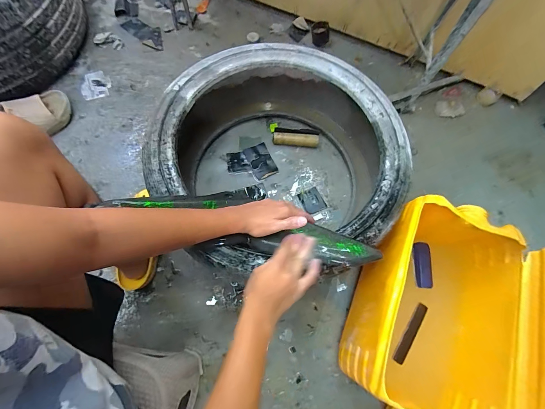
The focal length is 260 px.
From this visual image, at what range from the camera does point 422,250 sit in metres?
0.649

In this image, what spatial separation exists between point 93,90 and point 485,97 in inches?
51.90

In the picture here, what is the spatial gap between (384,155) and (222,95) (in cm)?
49.7

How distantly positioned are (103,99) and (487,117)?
1.290 meters

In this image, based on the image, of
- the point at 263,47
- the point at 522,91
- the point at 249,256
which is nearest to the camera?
the point at 249,256

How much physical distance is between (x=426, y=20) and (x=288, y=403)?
117.6 centimetres

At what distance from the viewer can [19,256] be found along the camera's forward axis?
0.782 ft

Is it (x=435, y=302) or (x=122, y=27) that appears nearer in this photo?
(x=435, y=302)

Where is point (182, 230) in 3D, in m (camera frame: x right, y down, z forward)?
(-0.127, 0.037, 0.372)

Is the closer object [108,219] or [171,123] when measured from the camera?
[108,219]

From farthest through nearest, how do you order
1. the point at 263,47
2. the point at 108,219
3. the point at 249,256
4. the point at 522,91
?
the point at 522,91, the point at 263,47, the point at 249,256, the point at 108,219

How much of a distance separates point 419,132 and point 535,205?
16.15 inches

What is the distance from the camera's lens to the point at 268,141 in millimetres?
836

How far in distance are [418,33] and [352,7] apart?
248 mm

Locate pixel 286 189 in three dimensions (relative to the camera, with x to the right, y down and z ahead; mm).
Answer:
(42, -45, 788)

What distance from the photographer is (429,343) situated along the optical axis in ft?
1.891

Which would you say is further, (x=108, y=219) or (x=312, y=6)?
(x=312, y=6)

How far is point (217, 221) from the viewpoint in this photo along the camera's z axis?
416mm

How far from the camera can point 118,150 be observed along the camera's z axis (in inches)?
30.38

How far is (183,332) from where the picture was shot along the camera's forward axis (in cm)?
63.6

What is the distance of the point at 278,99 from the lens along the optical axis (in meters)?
0.853

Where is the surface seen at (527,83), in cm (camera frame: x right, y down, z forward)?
(86.2, -40.9, 89.0)

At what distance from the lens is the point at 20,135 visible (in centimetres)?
29.9
